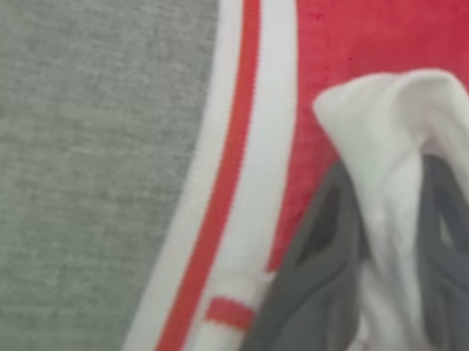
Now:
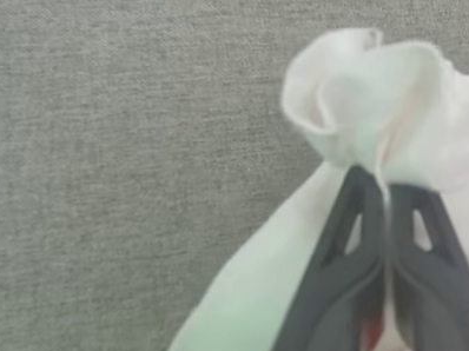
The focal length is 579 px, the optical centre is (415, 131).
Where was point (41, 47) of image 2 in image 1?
out of view
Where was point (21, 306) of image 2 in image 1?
out of view
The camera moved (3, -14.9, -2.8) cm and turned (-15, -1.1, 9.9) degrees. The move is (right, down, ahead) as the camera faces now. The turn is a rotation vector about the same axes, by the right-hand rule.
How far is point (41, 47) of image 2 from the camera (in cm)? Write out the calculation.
In image 1: out of view, so can't triangulate
Depth ≈ 16.1 cm
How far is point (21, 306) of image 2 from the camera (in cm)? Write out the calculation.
In image 1: out of view, so can't triangulate
Depth ≈ 14.2 cm
